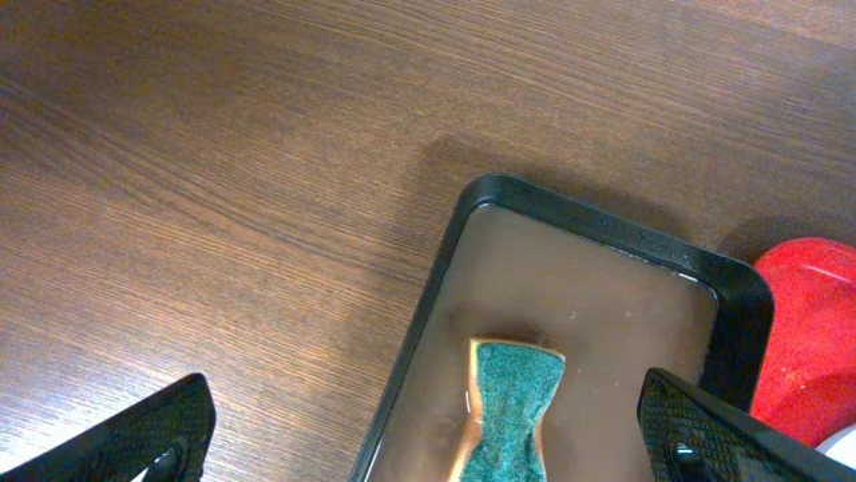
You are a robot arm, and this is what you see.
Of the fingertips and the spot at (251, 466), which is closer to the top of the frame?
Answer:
the fingertips
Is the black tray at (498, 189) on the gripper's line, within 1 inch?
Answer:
no
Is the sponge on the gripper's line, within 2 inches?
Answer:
no
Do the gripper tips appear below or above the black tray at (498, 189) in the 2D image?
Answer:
below
